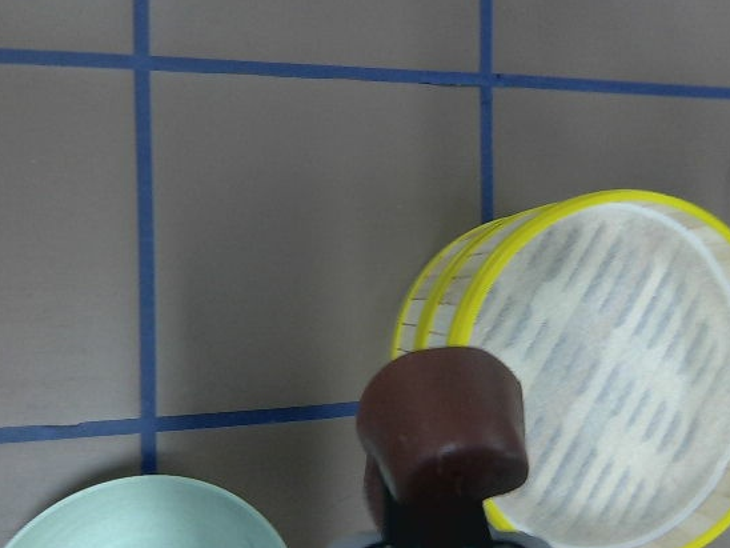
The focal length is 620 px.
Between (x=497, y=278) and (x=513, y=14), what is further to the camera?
(x=513, y=14)

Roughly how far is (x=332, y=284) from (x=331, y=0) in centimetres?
20.2

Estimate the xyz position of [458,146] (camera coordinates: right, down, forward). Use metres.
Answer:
(0.070, -0.095, 0.457)

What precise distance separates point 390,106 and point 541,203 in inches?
5.37

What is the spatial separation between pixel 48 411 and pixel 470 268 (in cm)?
28.1

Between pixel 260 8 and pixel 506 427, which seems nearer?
pixel 506 427

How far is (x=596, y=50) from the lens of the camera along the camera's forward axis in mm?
482

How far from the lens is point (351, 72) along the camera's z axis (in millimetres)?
442

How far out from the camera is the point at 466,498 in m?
0.136

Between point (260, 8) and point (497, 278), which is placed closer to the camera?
point (497, 278)

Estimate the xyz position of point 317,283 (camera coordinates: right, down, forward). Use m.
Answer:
(-0.033, 0.007, 0.434)

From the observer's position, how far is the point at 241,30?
42.8 cm

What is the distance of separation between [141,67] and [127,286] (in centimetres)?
14.5

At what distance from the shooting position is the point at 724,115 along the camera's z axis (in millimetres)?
505

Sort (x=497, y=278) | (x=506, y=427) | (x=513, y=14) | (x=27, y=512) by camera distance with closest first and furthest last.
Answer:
1. (x=506, y=427)
2. (x=497, y=278)
3. (x=27, y=512)
4. (x=513, y=14)

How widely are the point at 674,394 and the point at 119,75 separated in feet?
1.367

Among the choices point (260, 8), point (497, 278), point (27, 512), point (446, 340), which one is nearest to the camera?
point (446, 340)

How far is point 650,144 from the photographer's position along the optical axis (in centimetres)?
49.1

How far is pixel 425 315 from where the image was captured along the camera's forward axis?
380mm

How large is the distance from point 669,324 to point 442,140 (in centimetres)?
20.1

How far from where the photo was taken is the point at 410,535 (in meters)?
0.125

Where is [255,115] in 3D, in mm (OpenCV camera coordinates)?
(-76, -109, 428)

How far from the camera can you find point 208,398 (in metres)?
0.417
